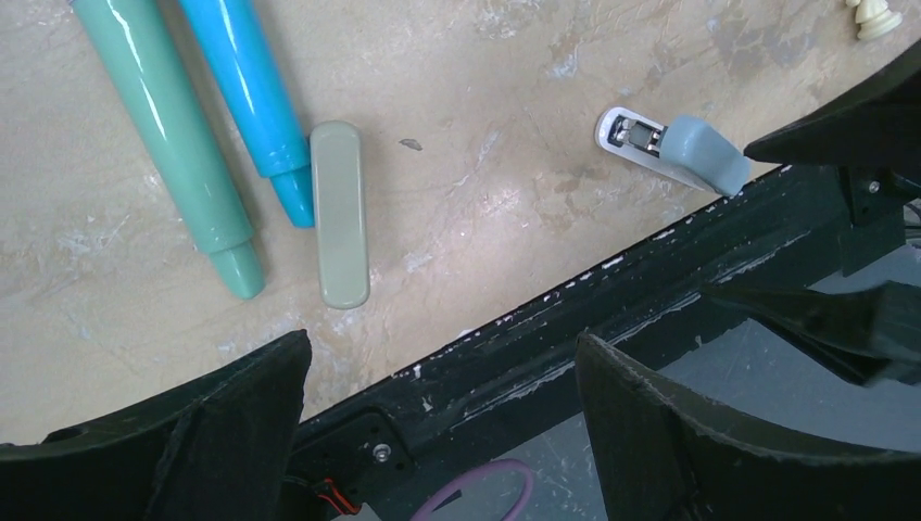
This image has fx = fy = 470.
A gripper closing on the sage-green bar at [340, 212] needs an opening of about 2.6 cm.
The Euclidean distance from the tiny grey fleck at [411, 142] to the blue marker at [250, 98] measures 9.6 cm.
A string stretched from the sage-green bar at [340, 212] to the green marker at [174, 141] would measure 9.2 cm.
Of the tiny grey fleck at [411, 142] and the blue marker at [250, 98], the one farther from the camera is the tiny grey fleck.
